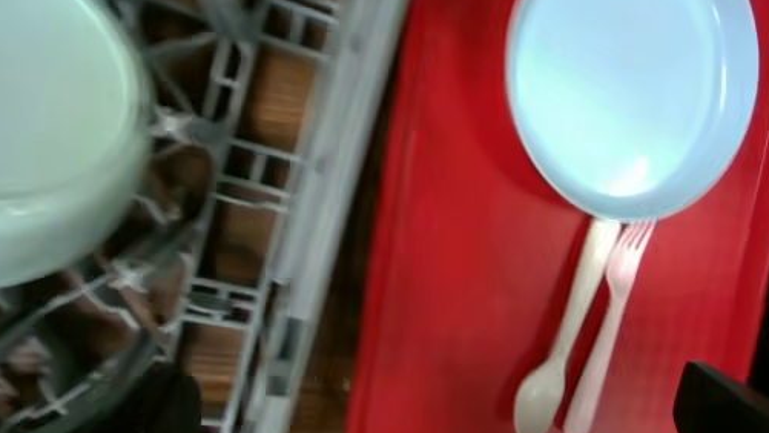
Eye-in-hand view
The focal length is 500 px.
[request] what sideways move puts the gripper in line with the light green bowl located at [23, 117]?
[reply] Left 12.1 centimeters.
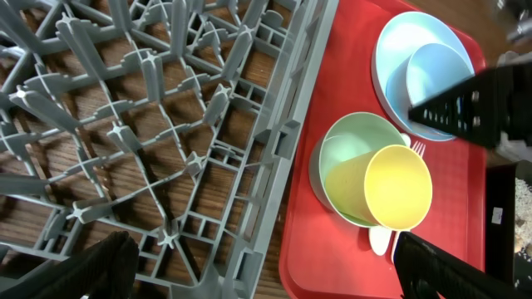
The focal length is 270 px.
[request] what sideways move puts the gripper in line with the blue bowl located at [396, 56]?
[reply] Right 18.1 centimeters.
